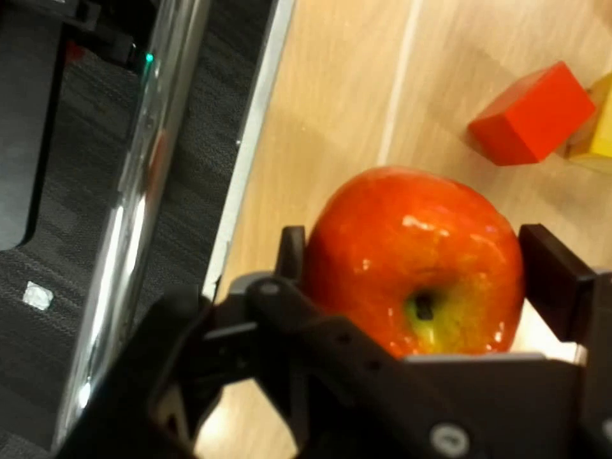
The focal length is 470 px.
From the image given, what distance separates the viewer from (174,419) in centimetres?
9.1

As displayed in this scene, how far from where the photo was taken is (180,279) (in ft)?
3.298

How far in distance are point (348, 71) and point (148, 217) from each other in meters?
0.119

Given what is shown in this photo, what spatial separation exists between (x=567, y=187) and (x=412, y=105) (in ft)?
0.304

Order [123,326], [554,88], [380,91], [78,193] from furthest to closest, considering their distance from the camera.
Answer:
[78,193] > [123,326] > [380,91] > [554,88]

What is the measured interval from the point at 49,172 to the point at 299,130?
92.2 centimetres

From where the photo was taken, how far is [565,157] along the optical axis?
230 mm

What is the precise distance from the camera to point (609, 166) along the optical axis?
214 mm

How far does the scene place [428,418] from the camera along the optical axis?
0.224 feet

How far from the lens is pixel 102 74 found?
3.164 ft

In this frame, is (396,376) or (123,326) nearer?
(396,376)

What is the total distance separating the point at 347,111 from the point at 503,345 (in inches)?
4.93

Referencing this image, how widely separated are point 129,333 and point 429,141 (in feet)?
0.588

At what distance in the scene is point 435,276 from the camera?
134 mm

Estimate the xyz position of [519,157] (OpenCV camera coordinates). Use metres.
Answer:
(0.096, -0.032, 0.203)

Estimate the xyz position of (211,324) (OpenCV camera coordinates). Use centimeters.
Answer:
(-2.2, 2.2, 11.0)

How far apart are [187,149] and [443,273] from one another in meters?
0.909

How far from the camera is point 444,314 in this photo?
138mm

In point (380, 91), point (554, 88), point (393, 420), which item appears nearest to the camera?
point (393, 420)

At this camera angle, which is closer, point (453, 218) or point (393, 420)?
point (393, 420)

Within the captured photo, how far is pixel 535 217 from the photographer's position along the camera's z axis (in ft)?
0.762

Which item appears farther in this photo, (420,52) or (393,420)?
(420,52)

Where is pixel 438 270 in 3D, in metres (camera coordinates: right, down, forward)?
(0.039, 0.012, 0.134)
